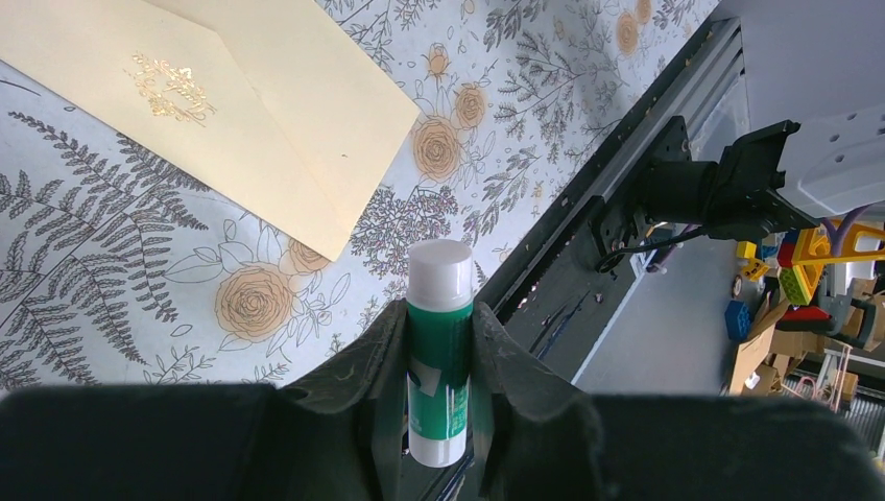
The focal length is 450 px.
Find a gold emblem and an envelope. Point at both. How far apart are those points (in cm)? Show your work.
Gold emblem: at (176, 91), depth ≈ 19.6 cm
Envelope: at (235, 82), depth ≈ 21.0 cm
Difference in the image plane ≈ 2.1 cm
Depth difference = 21.0 - 19.6 = 1.4 cm
Straight-line distance = √(difference in the image plane² + depth difference²) = √(2.1² + 1.4²) = 2.5 cm
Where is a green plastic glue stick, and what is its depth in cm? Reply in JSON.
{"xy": [440, 258], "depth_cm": 12.1}
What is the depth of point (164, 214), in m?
0.20
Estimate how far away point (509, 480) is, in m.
0.07
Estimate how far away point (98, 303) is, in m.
0.19
